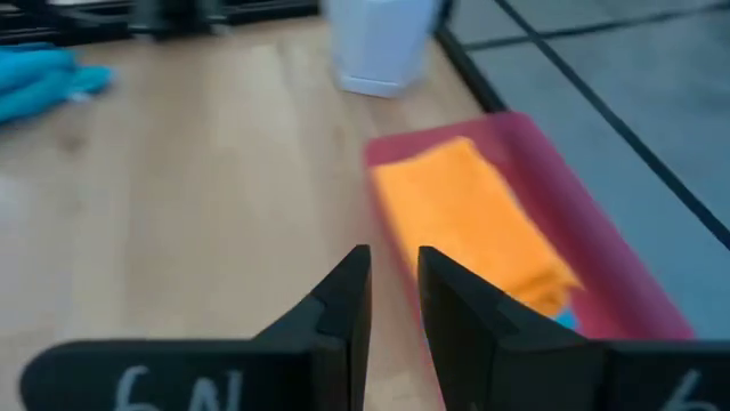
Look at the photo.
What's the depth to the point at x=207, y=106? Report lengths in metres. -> 0.470
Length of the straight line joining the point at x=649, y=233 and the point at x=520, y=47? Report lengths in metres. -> 1.206
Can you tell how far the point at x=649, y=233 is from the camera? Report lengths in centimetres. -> 143.1
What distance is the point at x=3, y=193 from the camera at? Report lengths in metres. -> 0.391
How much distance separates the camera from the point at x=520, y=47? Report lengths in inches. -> 81.4
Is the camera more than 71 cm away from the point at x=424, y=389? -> No
